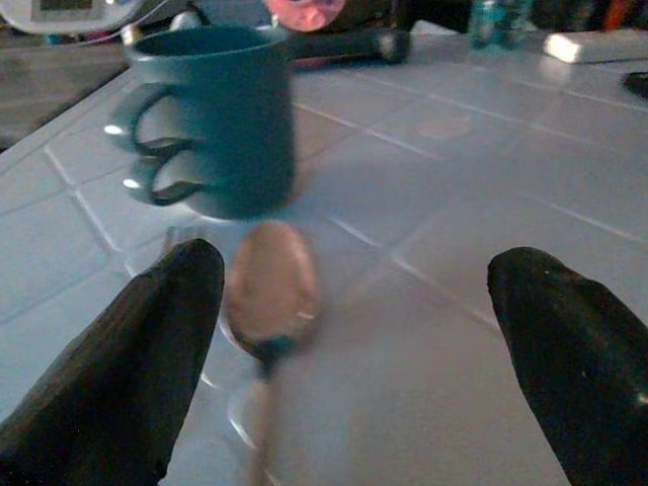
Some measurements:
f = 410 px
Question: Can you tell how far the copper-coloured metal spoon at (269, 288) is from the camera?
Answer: 0.162m

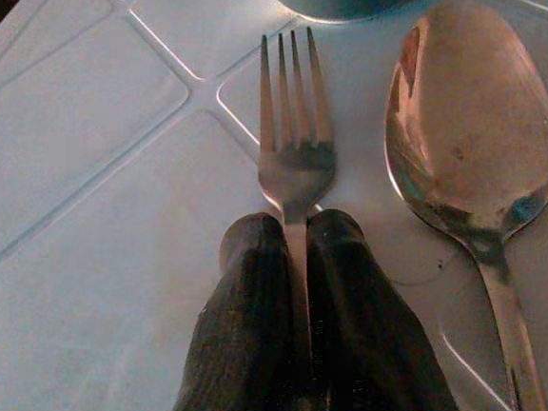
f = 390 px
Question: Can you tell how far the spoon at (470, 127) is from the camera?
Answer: 0.100m

